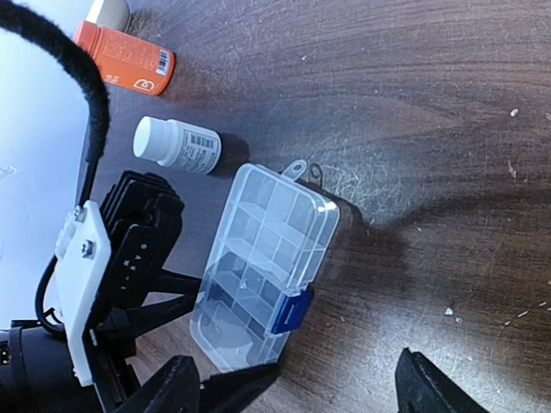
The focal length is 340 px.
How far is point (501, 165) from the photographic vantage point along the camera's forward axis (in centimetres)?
11.7

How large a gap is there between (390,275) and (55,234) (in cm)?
65.0

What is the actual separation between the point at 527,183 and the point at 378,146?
7.5cm

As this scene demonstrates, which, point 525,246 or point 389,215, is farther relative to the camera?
point 389,215

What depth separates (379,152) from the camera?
0.522ft

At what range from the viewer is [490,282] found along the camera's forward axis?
117 mm

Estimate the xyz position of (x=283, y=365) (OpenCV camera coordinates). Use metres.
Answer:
(0.004, 0.096, 0.188)

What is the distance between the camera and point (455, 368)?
0.12m

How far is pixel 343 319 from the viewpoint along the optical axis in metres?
0.16

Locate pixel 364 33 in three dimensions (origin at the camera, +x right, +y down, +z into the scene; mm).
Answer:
(50, -98, 169)

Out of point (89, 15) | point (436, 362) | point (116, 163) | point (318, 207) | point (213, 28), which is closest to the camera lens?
point (436, 362)

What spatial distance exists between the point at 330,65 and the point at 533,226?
139 mm

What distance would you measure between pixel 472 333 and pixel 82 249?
0.16 metres

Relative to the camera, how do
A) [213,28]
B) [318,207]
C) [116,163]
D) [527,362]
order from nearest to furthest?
[527,362] → [318,207] → [213,28] → [116,163]

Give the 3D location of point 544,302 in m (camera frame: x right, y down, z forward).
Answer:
(0.106, 0.040, 0.100)

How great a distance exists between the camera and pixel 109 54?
26.7cm

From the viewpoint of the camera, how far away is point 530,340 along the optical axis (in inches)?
3.98

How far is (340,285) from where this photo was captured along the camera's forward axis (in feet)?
0.55

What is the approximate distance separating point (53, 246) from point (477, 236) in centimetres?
69.7

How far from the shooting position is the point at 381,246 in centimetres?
15.4

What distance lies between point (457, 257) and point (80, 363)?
17.6 centimetres

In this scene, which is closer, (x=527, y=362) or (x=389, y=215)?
(x=527, y=362)

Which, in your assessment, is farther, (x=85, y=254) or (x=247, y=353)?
(x=247, y=353)
